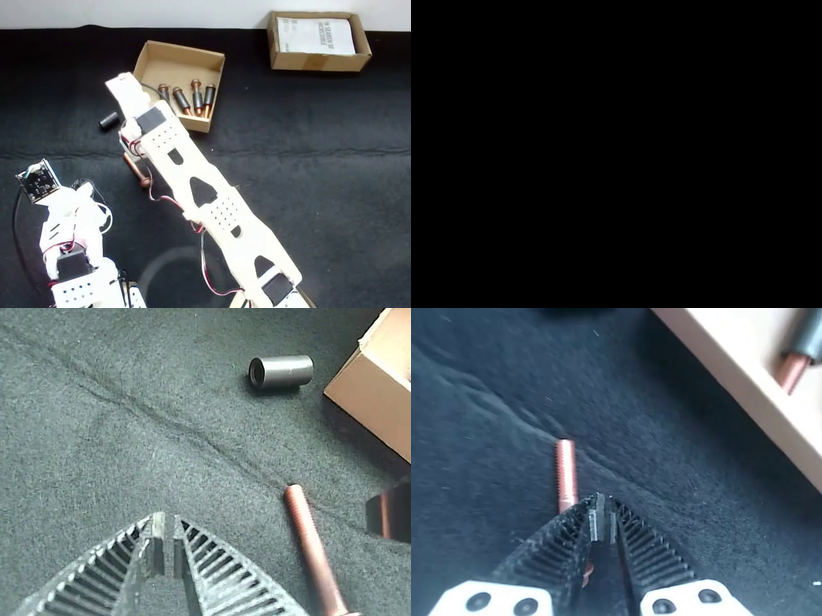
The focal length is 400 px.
Which is farther from the spot the photo was taken from, the spot at (390, 413) or the spot at (289, 548)? Tell me briefly.
=> That's the spot at (390, 413).
What distance is the loose copper bolt seen at (318, 557) from the camera at? Tell me briefly.
=> Maybe 187 mm.
In this picture, how far from the camera is the spot at (108, 308)? Tell me briefly.
=> Estimated at 211 mm.
What's the camera depth reading for the spot at (188, 370)? Tell me briefly.
=> The depth is 210 mm.
